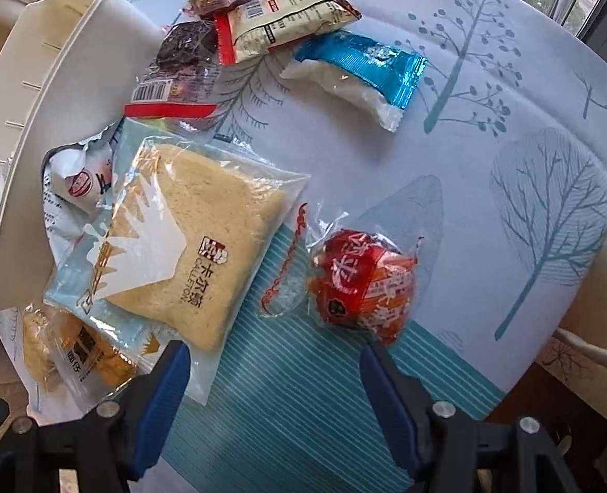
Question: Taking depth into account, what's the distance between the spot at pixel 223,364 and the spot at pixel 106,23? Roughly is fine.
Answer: 25 cm

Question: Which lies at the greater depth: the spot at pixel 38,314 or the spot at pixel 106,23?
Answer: the spot at pixel 38,314

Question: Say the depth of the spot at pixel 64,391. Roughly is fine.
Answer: 27 cm

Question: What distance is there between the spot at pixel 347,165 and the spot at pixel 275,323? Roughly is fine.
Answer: 10 cm

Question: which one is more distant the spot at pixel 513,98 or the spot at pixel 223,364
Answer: the spot at pixel 223,364

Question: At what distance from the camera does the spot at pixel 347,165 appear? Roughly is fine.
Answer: 17 cm

